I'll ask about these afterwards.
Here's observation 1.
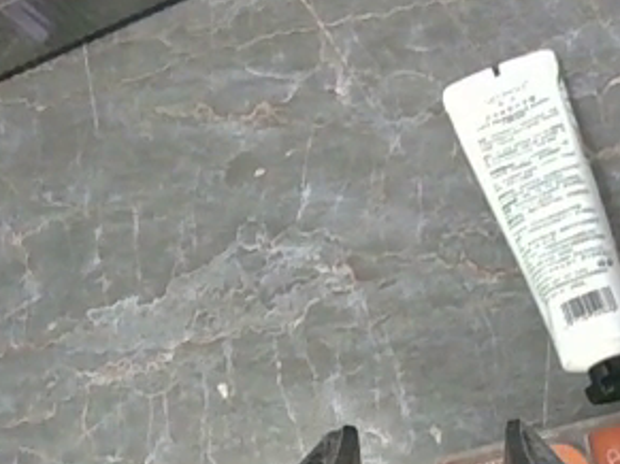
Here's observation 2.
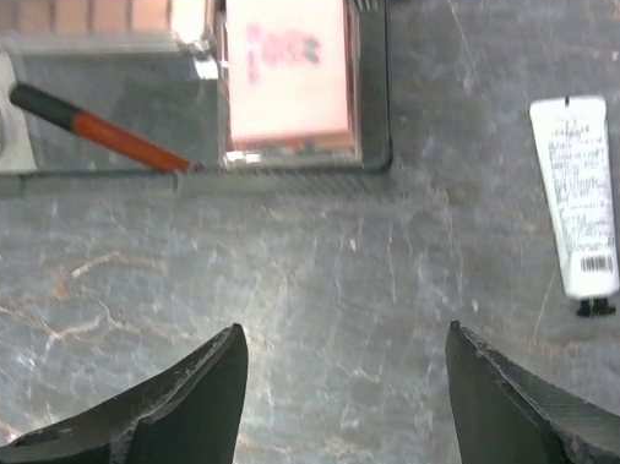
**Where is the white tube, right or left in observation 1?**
right

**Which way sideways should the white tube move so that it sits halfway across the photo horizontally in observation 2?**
left

